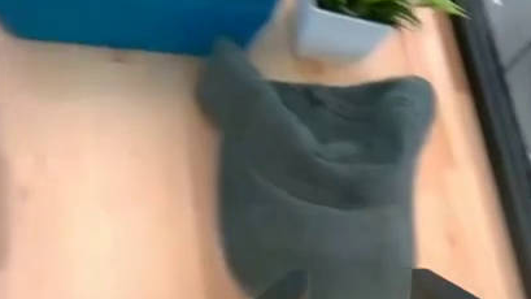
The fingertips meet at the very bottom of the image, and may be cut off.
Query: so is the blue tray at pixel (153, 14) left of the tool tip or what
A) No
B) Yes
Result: B)
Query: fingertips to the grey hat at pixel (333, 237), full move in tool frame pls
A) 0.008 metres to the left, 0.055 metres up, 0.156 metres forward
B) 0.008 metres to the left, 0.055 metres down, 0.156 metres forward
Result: B)
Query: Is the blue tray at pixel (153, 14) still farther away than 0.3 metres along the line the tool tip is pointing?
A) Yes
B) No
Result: B)
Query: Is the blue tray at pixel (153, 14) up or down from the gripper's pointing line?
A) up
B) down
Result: A)
